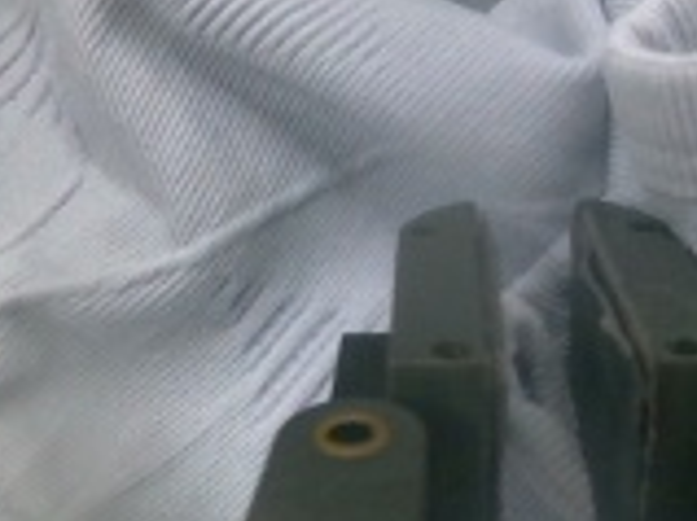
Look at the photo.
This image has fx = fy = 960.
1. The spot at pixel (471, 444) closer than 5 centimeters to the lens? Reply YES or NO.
NO
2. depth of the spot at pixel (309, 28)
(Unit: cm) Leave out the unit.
10.2
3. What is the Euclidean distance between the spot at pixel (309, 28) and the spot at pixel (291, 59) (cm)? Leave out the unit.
0.4
